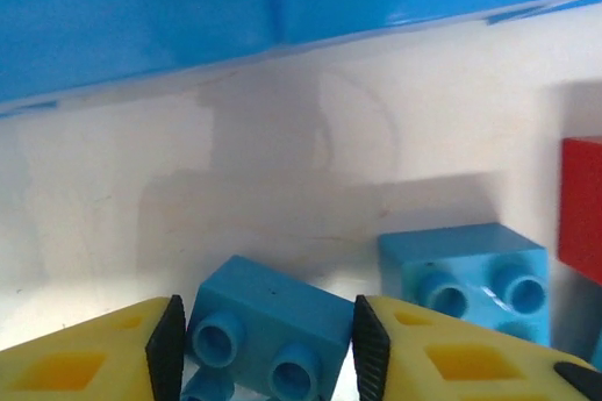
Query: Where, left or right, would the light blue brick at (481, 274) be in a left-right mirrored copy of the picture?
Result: Left
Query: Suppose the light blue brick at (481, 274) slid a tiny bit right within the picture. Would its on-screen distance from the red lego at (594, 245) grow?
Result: No
